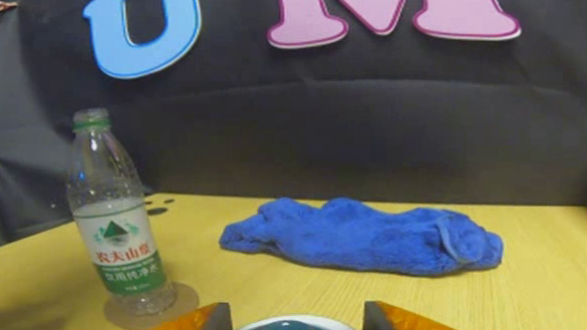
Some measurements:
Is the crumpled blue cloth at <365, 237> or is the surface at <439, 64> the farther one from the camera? The surface at <439, 64>.
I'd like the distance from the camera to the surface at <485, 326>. 6.7 in.
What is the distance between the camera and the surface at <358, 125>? 19.5 in.
